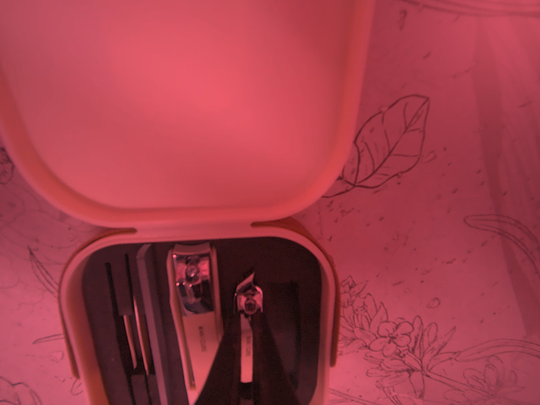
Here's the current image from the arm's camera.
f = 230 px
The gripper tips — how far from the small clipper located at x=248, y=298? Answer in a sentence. I'd put it at 1.1 cm.
